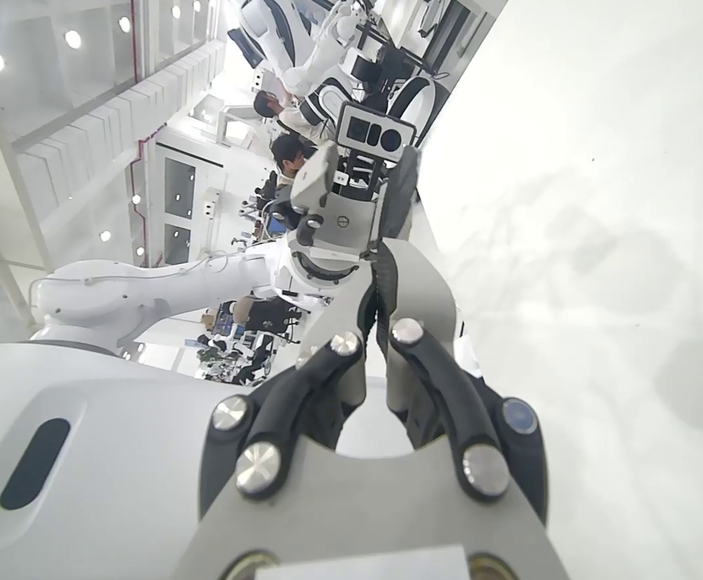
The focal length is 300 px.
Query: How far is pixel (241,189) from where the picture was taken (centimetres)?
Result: Close to 484.1 centimetres.
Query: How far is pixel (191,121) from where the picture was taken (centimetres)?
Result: Close to 464.5 centimetres.
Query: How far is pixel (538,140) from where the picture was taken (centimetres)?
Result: Close to 26.3 centimetres.
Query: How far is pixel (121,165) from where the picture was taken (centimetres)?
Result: Close to 419.1 centimetres.
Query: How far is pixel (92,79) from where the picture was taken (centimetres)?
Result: Close to 366.3 centimetres.
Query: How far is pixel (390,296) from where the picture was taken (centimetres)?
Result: Close to 10.2 centimetres.
